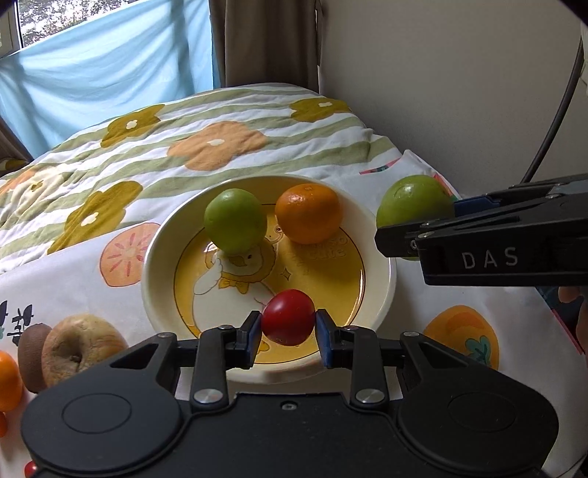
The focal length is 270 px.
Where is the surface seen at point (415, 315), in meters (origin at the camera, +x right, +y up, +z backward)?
(0.104, -0.049, -0.205)

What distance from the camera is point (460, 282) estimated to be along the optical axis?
79 millimetres

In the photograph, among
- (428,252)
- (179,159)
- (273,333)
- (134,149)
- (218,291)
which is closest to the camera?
(428,252)

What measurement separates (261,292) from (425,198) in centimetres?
13.8

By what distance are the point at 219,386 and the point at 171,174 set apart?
66.8 cm

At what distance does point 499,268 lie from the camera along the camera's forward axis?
64 millimetres

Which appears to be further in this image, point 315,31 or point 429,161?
point 315,31

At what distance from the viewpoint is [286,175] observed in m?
0.262

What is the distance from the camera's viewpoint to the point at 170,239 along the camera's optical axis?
0.739 feet

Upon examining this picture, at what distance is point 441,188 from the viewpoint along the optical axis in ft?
0.485

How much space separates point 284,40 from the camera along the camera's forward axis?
1.043 meters

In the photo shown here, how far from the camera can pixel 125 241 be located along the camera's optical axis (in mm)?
257

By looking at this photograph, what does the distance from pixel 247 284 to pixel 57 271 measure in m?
0.232

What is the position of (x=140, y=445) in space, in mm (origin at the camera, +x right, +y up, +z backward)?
(-31, -39, -40)

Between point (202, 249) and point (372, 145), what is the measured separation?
60.9cm

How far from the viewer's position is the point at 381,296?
0.184m

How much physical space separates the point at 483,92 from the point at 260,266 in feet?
2.361

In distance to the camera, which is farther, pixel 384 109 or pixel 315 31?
pixel 315 31

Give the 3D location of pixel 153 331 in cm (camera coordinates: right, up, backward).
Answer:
(-10.9, -6.1, -19.5)

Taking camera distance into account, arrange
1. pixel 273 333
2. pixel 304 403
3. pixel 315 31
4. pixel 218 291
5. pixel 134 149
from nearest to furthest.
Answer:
pixel 304 403 < pixel 273 333 < pixel 218 291 < pixel 134 149 < pixel 315 31

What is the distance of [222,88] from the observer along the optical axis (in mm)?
987

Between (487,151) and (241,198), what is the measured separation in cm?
70.1

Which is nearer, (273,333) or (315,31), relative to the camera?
(273,333)
